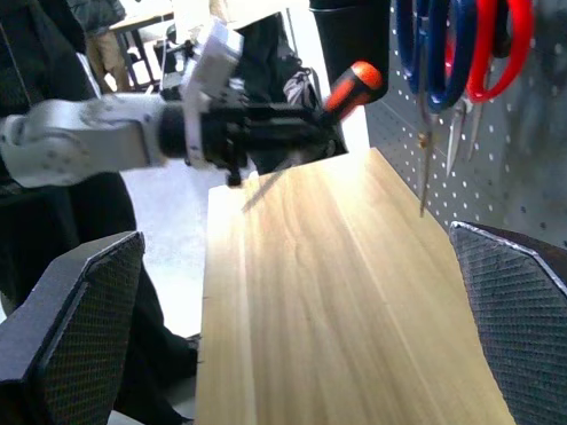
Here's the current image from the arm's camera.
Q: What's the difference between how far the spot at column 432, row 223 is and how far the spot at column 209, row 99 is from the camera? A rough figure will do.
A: about 8 in
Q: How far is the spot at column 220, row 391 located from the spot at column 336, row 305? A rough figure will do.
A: about 6 in
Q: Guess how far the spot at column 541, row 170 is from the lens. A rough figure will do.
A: about 13 in
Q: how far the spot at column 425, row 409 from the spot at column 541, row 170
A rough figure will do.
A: about 8 in
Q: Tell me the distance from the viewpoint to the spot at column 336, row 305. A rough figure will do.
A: about 18 in
